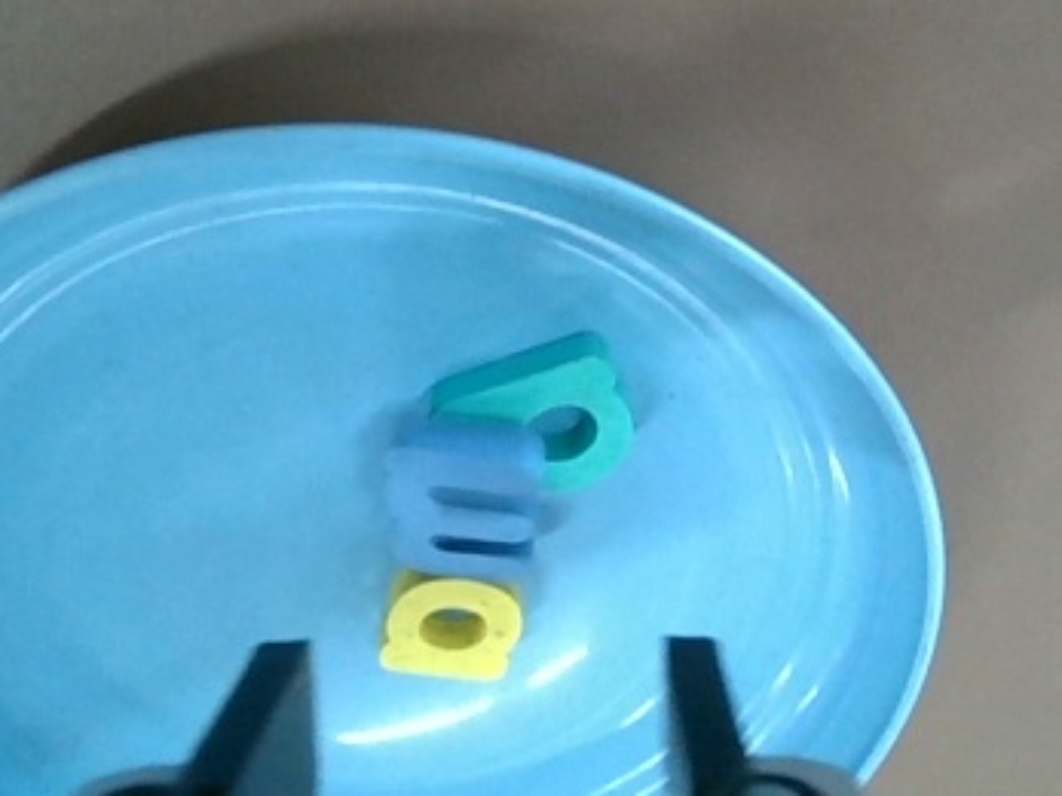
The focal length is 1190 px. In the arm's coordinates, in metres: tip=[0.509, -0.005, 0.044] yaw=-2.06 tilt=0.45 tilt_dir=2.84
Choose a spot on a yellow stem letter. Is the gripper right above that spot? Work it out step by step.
Yellow stem letter: pixel (448, 619)
Spot straight below the gripper: (479, 497)
Error right in the picture ≈ -0.007 m
Error up in the picture ≈ -0.031 m
Picture right, in the arm's axes = (cos(yaw), sin(yaw)) = (cos(-2.06), sin(-2.06)) = (-0.470, -0.883)
Picture up, in the arm's axes = (-sin(yaw), cos(yaw)) = (0.883, -0.470)
Move = error right × picture right + error up × picture up = -0.007 × (-0.470, -0.883) + (-0.031) × (0.883, -0.470) = (-0.024, 0.021) m
New position = tip + move = (0.509, -0.005) + (-0.024, 0.021) = (0.485, 0.016) m
Distance to move = √((-0.024)² + 0.021²) = 0.032 m
Lined up (within 0.02 m)? 0.032 ≥ 0.02, so no
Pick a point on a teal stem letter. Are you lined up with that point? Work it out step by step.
Teal stem letter: pixel (549, 411)
Spot straight below the gripper: (479, 497)
Error right in the picture ≈ 0.013 m
Error up in the picture ≈ 0.015 m
Picture right, in the arm's axes = (cos(yaw), sin(yaw)) = (cos(-2.06), sin(-2.06)) = (-0.470, -0.883)
Picture up, in the arm's axes = (-sin(yaw), cos(yaw)) = (0.883, -0.470)
Move = error right × picture right + error up × picture up = 0.013 × (-0.470, -0.883) + 0.015 × (0.883, -0.470) = (0.007, -0.019) m
New position = tip + move = (0.509, -0.005) + (0.007, -0.019) = (0.516, -0.024) m
Distance to move = √(0.007² + (-0.019)²) = 0.02025 m
Lined up (within 0.02 m)? 0.02025 ≥ 0.02, so no
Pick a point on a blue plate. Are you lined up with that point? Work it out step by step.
Blue plate: pixel (35, 454)
Spot straight below the gripper: (479, 497)
Error right in the picture ≈ -0.071 m
Error up in the picture ≈ 0.013 m
Picture right, in the arm's axes = (cos(yaw), sin(yaw)) = (cos(-2.06), sin(-2.06)) = (-0.470, -0.883)
Picture up, in the arm's axes = (-sin(yaw), cos(yaw)) = (0.883, -0.470)
Move = error right × picture right + error up × picture up = -0.071 × (-0.470, -0.883) + 0.013 × (0.883, -0.470) = (0.045, 0.057) m
New position = tip + move = (0.509, -0.005) + (0.045, 0.057) = (0.554, 0.052) m
Distance to move = √(0.045² + 0.057²) = 0.073 m
Lined up (within 0.02 m)? 0.073 ≥ 0.02, so no
